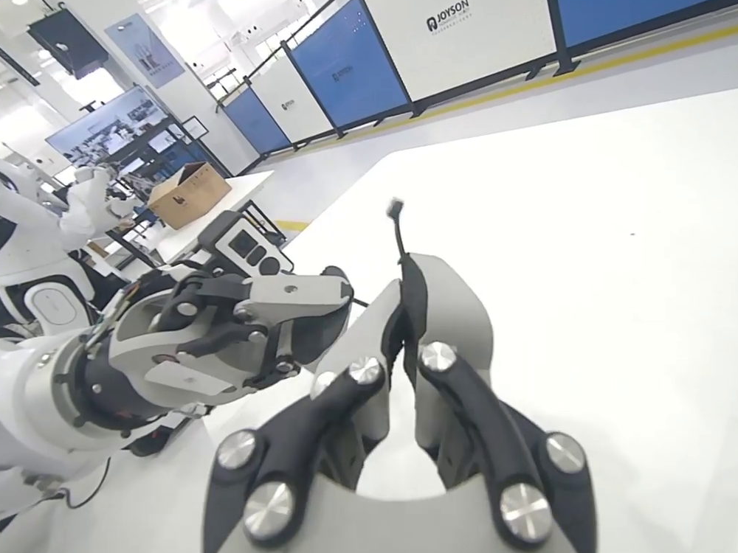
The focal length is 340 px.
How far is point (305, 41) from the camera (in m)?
2.906
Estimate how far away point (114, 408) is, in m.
0.196
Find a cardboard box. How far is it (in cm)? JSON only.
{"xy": [189, 195], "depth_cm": 149.1}
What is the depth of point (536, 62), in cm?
210.2
